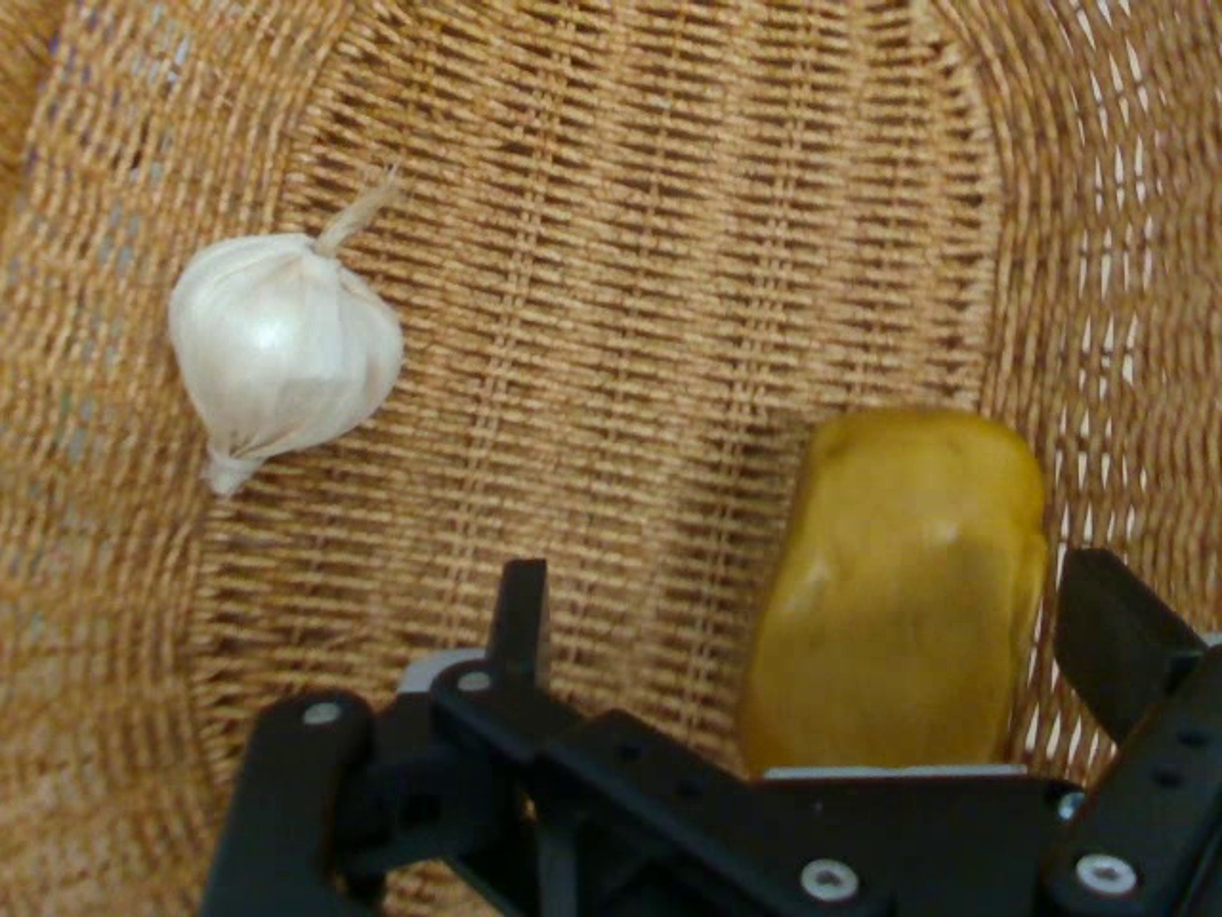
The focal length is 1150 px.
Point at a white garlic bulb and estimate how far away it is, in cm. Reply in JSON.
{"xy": [283, 352], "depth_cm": 23.1}
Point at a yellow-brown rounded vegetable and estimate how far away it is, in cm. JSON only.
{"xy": [898, 595], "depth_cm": 21.5}
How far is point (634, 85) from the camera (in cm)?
28.5
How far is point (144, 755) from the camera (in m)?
0.255
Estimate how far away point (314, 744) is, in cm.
12.4
